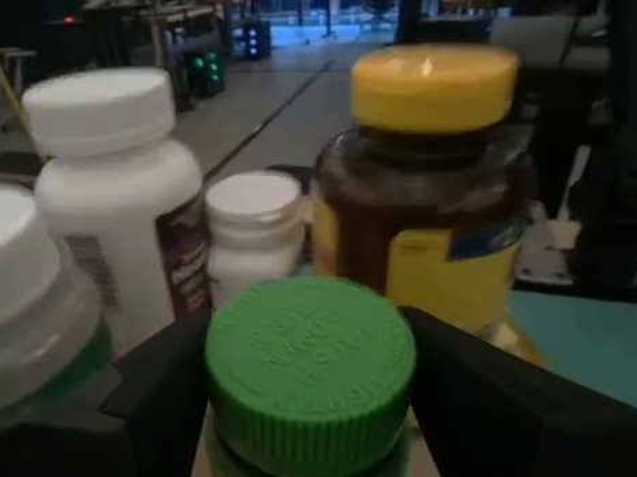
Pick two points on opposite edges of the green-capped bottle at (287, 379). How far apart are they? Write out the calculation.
Physical size ≈ 3.8 cm
Opposite edges: (211, 379), (412, 379)
Size in pixels = 412 - 211 = 201 px
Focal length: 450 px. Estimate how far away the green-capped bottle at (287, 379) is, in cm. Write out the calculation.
Depth = focal length × physical size / size in pixels = 450 × 3.8 / 201 = 8.5 cm
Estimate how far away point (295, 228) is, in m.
0.178
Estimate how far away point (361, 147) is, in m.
0.139
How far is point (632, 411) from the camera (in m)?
0.059
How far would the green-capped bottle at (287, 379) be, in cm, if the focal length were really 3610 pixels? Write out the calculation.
Depth = focal length × physical size / size in pixels = 3610 × 3.8 / 201 = 68.2 cm
